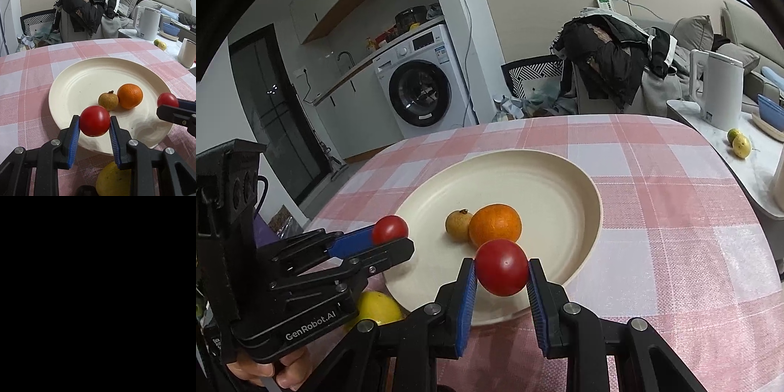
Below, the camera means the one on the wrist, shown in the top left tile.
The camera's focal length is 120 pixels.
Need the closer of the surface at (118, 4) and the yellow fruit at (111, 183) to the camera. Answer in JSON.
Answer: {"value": "yellow fruit at (111, 183)"}
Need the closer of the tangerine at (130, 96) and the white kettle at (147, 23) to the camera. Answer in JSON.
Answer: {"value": "tangerine"}
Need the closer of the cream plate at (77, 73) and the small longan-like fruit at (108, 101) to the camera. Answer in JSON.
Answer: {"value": "small longan-like fruit"}
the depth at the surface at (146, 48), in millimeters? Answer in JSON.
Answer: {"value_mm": 428}
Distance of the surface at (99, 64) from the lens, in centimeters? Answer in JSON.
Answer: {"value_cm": 28.1}
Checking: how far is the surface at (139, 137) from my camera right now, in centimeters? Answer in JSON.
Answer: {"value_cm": 17.3}
